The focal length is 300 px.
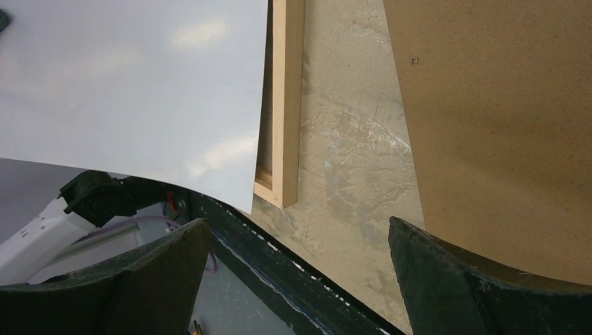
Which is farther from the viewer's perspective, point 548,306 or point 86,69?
point 86,69

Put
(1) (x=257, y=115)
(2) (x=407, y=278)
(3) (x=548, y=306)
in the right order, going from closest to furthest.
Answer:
1. (3) (x=548, y=306)
2. (2) (x=407, y=278)
3. (1) (x=257, y=115)

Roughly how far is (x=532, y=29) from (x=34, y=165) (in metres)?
0.869

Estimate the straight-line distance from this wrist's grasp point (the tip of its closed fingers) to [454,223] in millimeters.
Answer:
113

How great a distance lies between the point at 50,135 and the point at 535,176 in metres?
0.443

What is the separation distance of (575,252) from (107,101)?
1.359 ft

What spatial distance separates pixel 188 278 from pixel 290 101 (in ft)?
0.571

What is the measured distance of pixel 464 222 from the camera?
0.191 m

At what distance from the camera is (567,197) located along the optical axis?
150 mm

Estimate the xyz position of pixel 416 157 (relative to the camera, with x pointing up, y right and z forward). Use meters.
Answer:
(0.009, 0.076, 0.200)

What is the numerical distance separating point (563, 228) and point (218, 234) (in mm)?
423

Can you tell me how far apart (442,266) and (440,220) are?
0.407 ft

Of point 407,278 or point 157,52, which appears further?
point 157,52

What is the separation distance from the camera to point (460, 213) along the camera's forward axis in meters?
0.192

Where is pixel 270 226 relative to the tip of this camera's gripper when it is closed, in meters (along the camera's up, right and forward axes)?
(-0.039, -0.035, 0.211)

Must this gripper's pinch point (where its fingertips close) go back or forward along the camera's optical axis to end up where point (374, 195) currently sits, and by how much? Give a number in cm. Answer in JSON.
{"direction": "forward", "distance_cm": 9.1}

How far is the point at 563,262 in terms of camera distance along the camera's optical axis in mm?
160

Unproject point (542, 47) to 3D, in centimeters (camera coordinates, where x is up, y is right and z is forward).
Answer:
(5.8, 11.3, 14.0)

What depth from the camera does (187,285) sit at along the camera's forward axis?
116mm

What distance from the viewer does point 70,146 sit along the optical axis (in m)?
0.339

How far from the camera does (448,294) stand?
0.282 ft

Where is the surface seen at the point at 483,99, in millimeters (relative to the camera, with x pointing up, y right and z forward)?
(39, 99, 163)

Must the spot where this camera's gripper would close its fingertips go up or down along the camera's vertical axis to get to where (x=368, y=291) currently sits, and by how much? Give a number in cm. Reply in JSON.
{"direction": "down", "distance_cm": 8.3}

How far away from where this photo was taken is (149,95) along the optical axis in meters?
0.328

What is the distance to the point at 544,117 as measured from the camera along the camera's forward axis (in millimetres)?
147

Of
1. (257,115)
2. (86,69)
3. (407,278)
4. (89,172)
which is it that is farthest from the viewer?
(89,172)
